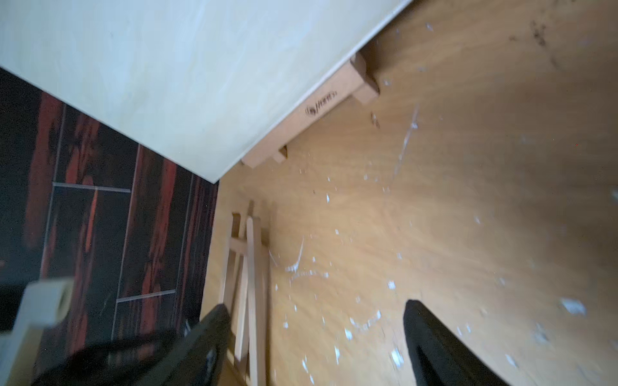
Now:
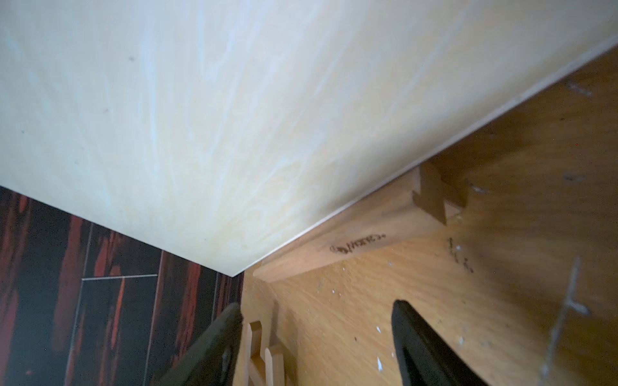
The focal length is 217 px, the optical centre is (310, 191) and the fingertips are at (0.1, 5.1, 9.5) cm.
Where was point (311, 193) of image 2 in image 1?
[297, 73]
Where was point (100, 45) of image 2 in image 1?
out of view
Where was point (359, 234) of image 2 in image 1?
[323, 93]
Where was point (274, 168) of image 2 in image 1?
[278, 49]
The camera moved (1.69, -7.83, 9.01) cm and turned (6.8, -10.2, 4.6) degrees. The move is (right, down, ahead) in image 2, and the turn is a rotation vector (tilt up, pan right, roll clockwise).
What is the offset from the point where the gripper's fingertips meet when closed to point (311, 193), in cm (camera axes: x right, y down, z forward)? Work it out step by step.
In image 1: (297, 73)
Lens distortion: small, but non-square pixels can throw off triangulation
Depth ≈ 12.6 cm
Right of the camera = (x - centre x) · depth / focal length = (311 - 310) · 12.6 / 217 = 0.1 cm
Down from the camera = (y - centre y) · depth / focal length = (193 - 191) · 12.6 / 217 = 0.1 cm
Offset = (right, down, depth) - fingertips = (0.1, 0.1, 12.6) - (0.1, 5.1, 9.5) = (0.0, -5.0, 3.1) cm
Would closing now pinch that exact spot? no
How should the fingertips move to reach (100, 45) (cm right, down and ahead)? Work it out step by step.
In image 1: out of view, so can't triangulate
Depth ≈ 7.6 cm
Right of the camera ≈ -7.4 cm
Down from the camera ≈ -4.8 cm
Offset = (right, down, depth) - fingertips = (-7.4, -4.8, 7.6) - (0.1, 5.1, 9.5) = (-7.5, -9.9, -1.9) cm
Would closing now pinch that exact spot? no
